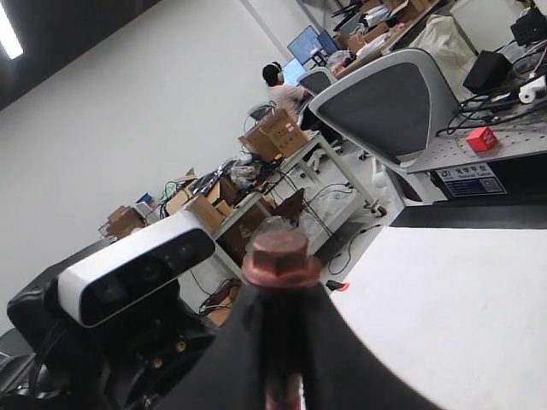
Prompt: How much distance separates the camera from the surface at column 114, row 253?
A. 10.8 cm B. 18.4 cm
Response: B. 18.4 cm

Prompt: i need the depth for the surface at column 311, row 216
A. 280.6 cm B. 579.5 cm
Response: A. 280.6 cm

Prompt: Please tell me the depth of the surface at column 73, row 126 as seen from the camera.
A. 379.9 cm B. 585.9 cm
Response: A. 379.9 cm

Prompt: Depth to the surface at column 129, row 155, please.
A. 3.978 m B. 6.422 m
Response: A. 3.978 m

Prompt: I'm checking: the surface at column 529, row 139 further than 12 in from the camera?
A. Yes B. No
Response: A. Yes

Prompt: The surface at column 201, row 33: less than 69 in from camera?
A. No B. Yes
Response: A. No

